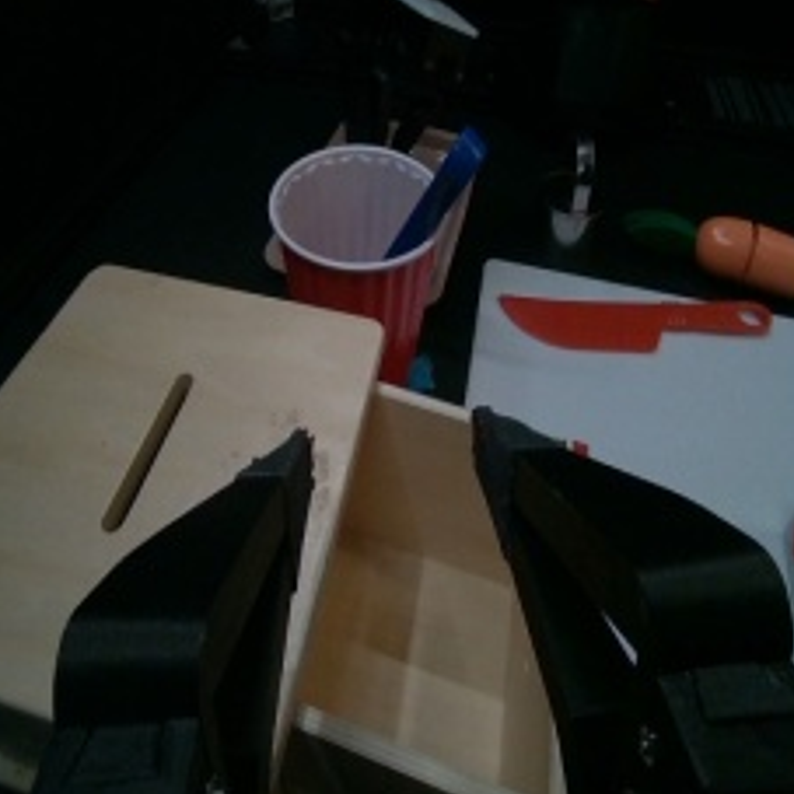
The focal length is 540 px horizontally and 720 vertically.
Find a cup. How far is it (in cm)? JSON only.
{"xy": [337, 211], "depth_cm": 32.3}
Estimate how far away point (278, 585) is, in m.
0.116
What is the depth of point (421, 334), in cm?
37.1
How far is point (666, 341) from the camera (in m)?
0.361
